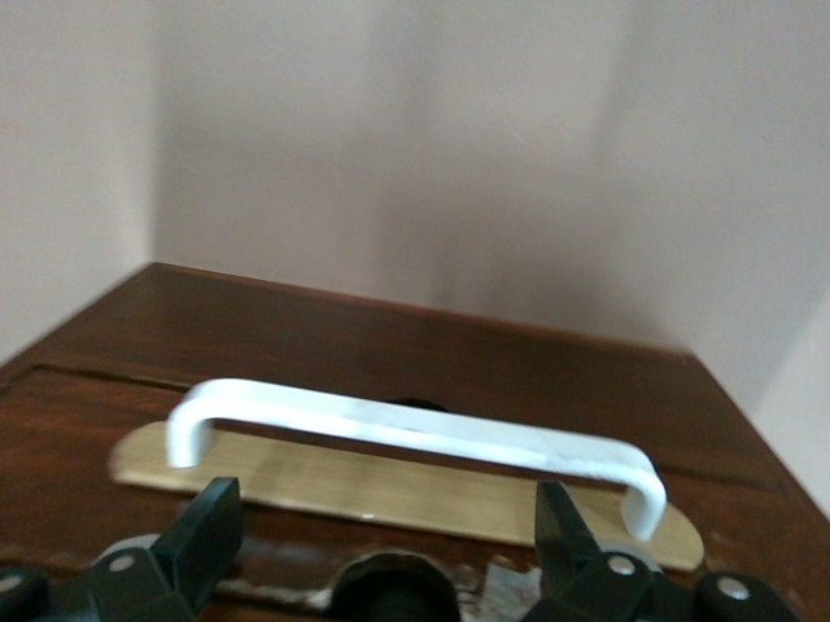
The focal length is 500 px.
- fingers to the white loop handle how far
(in cm)
- 6.2 cm
